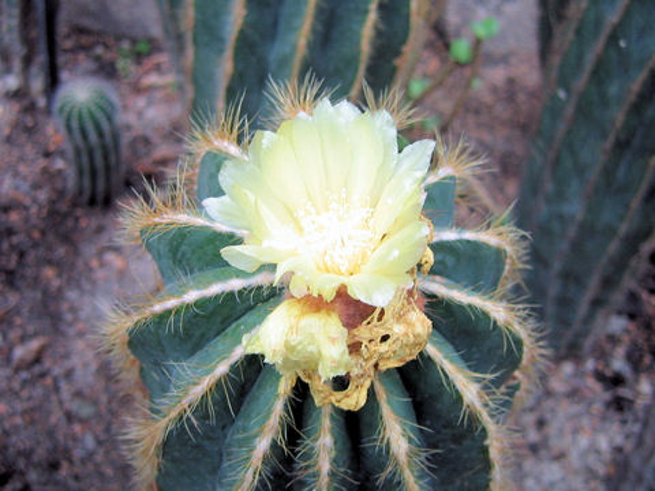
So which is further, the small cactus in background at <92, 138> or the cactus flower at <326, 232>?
The small cactus in background
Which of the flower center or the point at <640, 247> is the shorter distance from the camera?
The flower center
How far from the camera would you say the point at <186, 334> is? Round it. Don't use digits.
Thirty-two centimetres
